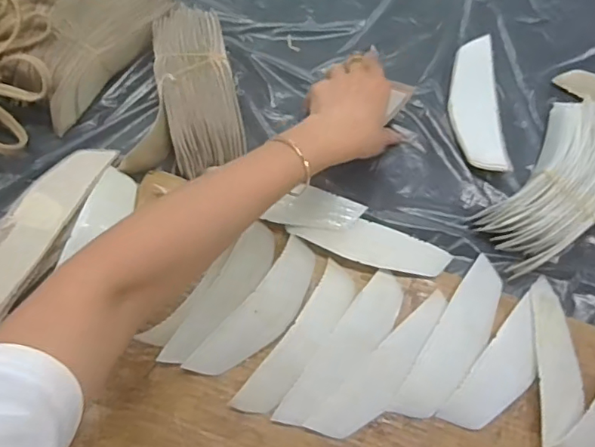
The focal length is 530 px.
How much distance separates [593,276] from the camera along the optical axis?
19.42 inches

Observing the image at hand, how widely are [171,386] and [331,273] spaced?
0.547 feet

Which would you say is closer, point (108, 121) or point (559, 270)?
point (559, 270)

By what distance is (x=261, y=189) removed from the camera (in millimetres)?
385

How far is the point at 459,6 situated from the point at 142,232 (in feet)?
1.56

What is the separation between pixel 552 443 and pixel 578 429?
27mm

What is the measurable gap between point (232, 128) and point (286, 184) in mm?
135

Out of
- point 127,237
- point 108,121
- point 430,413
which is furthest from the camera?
point 108,121

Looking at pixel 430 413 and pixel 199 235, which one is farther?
pixel 430 413

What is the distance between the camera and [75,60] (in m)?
0.51

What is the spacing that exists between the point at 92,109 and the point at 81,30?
7.7cm

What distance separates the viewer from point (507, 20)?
607mm

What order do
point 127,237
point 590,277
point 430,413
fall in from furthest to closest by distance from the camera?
1. point 590,277
2. point 430,413
3. point 127,237

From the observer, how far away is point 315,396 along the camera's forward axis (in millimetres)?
435

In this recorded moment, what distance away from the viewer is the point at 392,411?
440mm

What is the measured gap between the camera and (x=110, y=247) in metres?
0.32

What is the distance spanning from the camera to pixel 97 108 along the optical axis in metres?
0.55

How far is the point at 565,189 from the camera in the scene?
0.48 metres

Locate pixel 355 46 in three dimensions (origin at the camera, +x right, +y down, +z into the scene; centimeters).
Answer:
(6.4, -19.7, 58.9)

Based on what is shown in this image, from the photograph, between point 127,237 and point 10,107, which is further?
point 10,107

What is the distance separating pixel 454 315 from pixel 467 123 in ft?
0.68

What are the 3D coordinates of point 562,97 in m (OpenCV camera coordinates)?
(0.282, -0.134, 0.566)

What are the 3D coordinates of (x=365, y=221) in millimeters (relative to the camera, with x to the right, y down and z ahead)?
(64, -2, 503)
